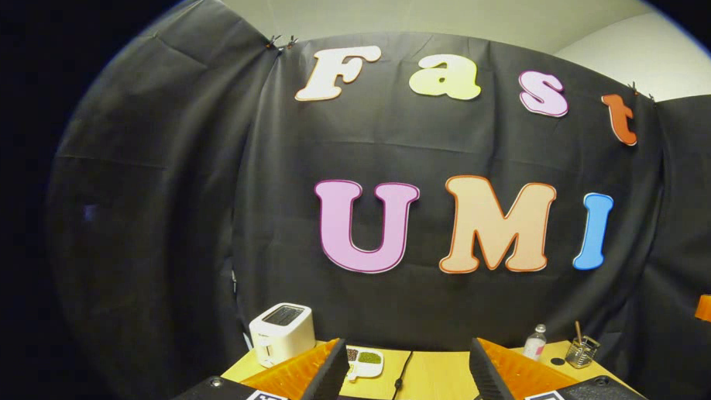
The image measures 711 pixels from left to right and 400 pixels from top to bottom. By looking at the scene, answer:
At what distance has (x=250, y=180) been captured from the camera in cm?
84.7

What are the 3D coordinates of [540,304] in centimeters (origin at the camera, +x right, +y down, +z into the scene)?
(54.1, 34.3, 52.0)

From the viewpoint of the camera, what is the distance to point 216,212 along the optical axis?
0.766 m

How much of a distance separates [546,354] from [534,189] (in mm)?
630

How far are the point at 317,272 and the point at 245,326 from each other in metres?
0.445

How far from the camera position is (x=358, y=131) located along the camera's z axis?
75.8 centimetres

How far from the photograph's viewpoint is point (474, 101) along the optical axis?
2.199ft

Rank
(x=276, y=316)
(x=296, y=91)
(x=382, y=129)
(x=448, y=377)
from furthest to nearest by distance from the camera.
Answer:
(x=296, y=91)
(x=382, y=129)
(x=276, y=316)
(x=448, y=377)

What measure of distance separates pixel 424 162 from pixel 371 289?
448mm

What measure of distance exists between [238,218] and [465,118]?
0.842 m

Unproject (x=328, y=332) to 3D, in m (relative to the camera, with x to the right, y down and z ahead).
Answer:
(-0.113, 0.483, 0.704)

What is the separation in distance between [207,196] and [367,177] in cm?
53.3

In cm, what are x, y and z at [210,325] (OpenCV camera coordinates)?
(-55.7, 46.0, 67.3)

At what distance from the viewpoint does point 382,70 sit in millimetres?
785

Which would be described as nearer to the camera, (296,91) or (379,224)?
(379,224)

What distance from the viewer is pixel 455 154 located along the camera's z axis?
0.659 metres

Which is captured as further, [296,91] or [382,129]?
[296,91]

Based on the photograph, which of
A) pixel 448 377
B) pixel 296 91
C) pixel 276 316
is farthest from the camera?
pixel 296 91

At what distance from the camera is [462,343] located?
1.900 feet

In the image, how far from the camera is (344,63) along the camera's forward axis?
2.747 ft

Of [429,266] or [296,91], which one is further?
[296,91]

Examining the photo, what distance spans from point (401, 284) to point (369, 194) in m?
0.308

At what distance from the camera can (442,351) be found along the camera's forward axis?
0.600 m
